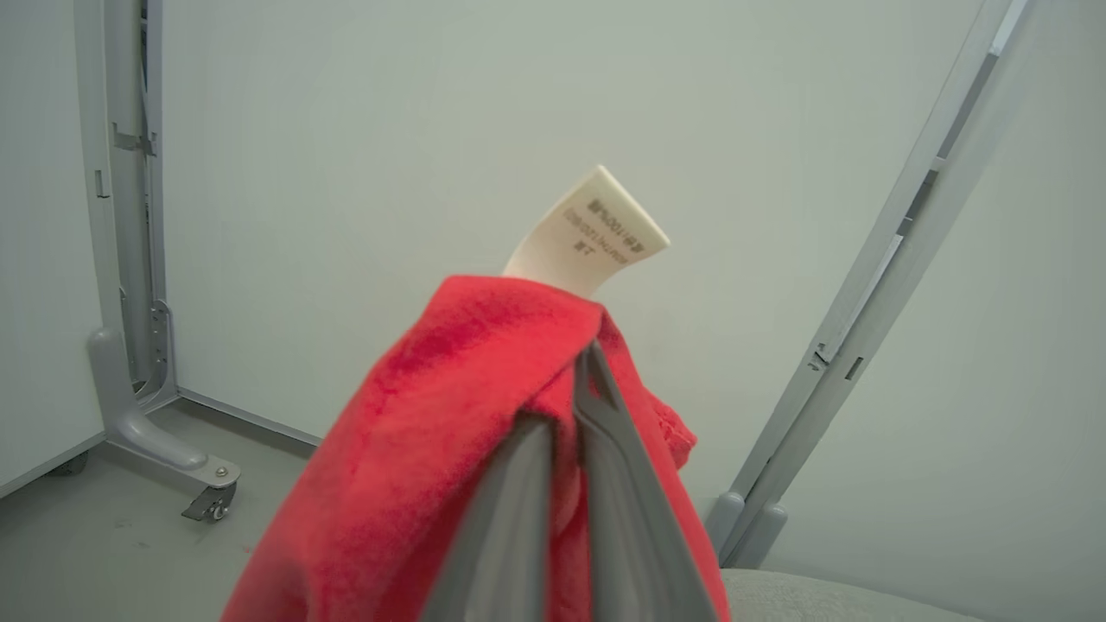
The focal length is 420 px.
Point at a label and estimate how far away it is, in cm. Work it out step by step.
Pixel: (597, 234)
Opposite edges: (547, 212), (606, 279)
Span in the image = sqrt((606 - 547)^2 + (279 - 212)^2) = 89 px
Physical span: about 2.4 cm
Depth = focal length * physical span / span in the image = 420 * 2.4 / 89 = 11.3 cm
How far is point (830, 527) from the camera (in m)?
0.647
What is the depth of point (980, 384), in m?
0.547
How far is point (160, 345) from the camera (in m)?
0.702
